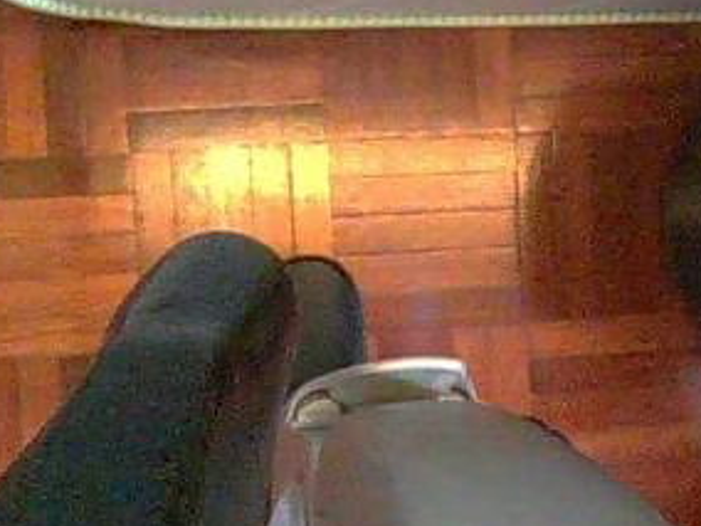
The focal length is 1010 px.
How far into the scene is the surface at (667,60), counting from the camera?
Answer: About 60.7 cm.
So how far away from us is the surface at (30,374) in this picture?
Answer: About 61.1 cm.
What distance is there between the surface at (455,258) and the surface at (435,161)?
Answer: About 6.0 cm.
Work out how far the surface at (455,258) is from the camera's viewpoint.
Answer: About 61.7 cm.
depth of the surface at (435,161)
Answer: About 61.4 cm.
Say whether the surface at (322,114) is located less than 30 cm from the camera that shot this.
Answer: No.
